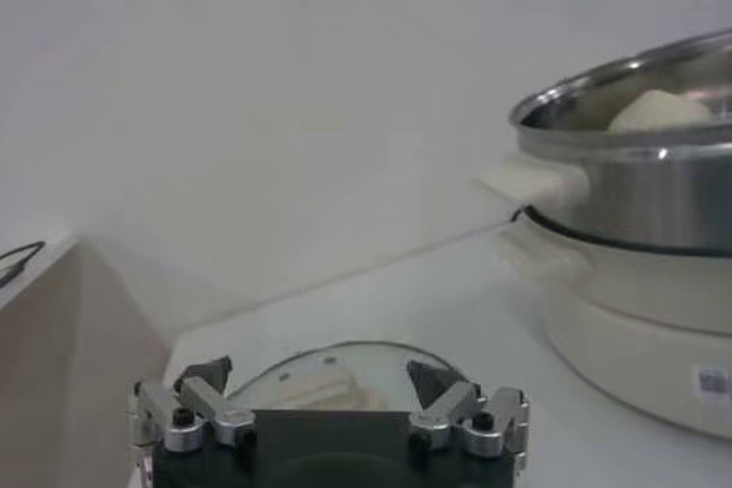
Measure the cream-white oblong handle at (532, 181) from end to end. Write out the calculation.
Physical span ≈ 7.4 cm
Opposite edges: (485, 171), (588, 194)
Apparent span = √((588 - 485)² + (194 - 171)²) = 106 px
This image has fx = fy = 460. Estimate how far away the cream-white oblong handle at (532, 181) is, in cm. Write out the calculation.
Distance from the camera = focal length · physical span / apparent span = 460 · 7.4 / 106 = 32.1 cm
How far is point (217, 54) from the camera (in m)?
0.582
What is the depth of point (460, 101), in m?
0.621
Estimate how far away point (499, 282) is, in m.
0.552
